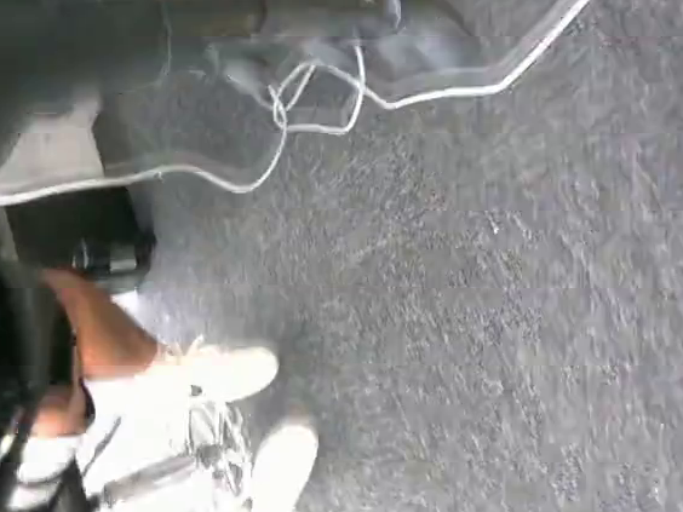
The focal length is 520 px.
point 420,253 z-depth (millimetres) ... 773
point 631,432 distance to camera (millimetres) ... 568
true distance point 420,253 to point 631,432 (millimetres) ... 352
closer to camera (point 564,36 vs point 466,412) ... point 564,36
